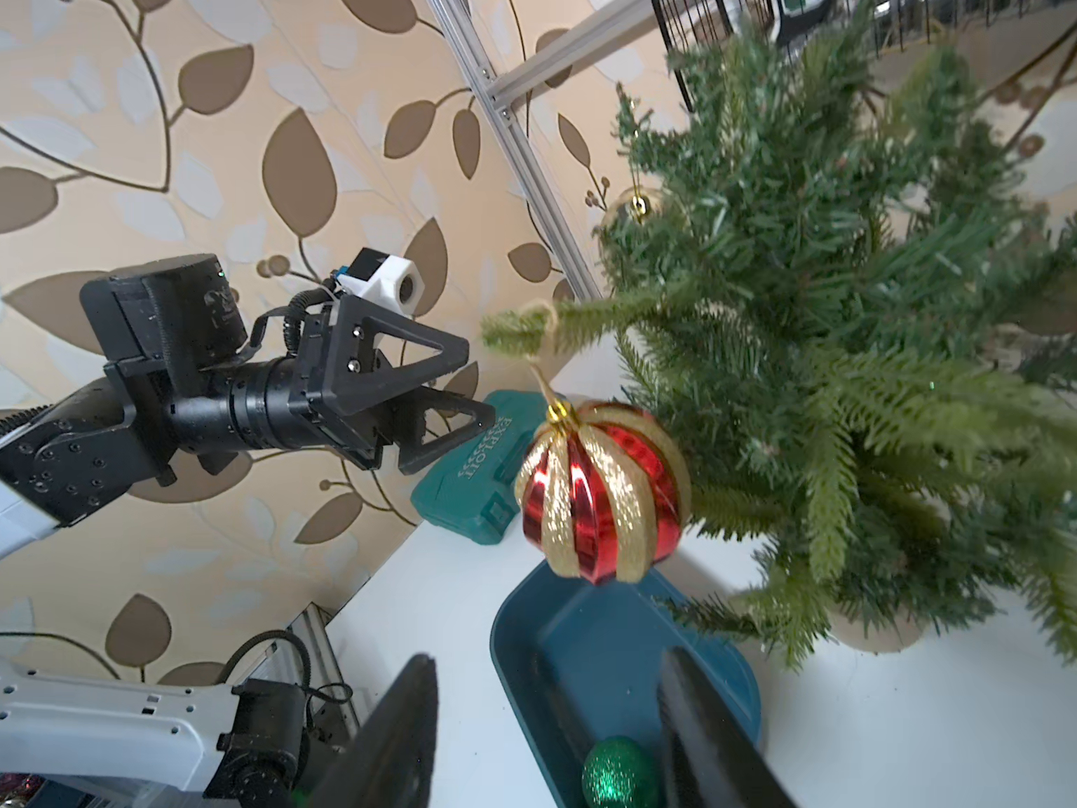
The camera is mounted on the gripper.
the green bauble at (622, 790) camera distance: 34.8 cm.
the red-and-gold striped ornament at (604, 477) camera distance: 18.2 cm.
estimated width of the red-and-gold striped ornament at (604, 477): 7.3 cm.
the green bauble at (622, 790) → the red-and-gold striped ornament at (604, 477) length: 29.2 cm.
